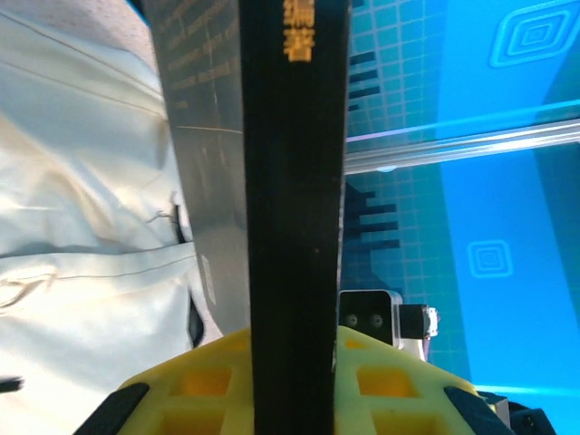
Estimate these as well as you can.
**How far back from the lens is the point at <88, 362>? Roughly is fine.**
The camera is 0.28 metres from the point at <88, 362>.

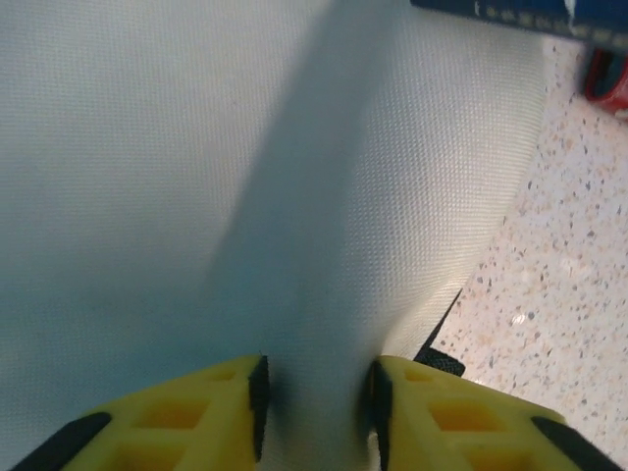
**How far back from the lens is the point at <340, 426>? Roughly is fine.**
The camera is 0.10 metres from the point at <340, 426>.

